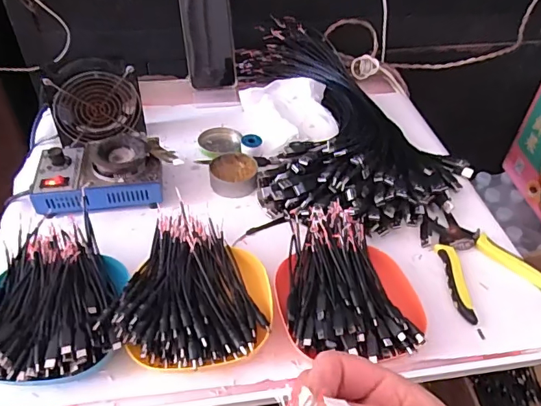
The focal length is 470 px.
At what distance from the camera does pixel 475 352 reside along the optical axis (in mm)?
459

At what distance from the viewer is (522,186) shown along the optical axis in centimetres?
103.5

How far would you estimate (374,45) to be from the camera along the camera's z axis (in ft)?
2.704

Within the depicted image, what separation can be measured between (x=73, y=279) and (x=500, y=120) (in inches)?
36.11

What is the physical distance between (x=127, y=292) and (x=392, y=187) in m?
0.328

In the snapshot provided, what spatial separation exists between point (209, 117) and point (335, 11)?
12.00 inches

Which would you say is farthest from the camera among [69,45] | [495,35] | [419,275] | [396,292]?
[495,35]

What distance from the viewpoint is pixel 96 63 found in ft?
2.117

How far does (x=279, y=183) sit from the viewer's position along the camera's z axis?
1.894ft

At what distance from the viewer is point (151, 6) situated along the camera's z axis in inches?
28.67

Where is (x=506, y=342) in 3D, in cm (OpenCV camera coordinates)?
(23.2, 13.7, 46.1)

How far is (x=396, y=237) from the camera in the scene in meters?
0.564

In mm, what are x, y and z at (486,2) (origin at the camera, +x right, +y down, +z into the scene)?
(396, -367, 859)

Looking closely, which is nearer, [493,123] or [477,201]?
[477,201]

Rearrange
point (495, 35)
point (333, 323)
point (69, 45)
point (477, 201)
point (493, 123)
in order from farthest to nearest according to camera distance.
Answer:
point (493, 123) → point (495, 35) → point (69, 45) → point (477, 201) → point (333, 323)

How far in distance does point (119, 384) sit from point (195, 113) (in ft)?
1.464

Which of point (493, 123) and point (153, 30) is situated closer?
point (153, 30)

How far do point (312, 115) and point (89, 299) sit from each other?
1.398ft

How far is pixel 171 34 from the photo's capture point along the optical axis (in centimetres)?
74.6

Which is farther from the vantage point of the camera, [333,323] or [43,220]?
[43,220]

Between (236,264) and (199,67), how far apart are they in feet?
1.305

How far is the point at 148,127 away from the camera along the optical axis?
70.9 cm

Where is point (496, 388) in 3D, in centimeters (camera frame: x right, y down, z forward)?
(32.0, 26.3, 66.5)
